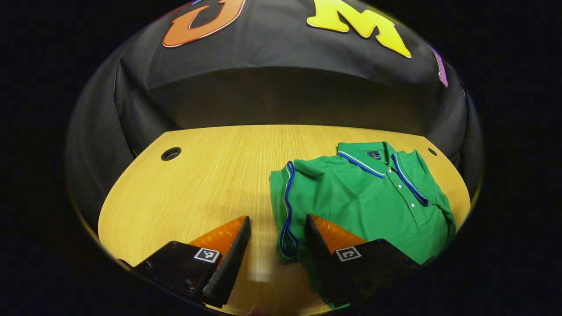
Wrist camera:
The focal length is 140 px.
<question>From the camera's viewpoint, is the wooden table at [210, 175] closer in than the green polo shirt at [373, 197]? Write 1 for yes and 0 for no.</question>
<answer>0</answer>
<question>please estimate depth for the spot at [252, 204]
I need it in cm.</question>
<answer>17.1 centimetres</answer>
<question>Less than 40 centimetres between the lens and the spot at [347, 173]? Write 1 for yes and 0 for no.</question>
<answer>1</answer>
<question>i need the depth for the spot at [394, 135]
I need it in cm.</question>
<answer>36.5 centimetres</answer>
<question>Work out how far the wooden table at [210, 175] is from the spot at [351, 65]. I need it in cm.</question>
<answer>41.1 centimetres</answer>
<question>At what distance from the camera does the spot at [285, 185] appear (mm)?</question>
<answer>190 millimetres</answer>
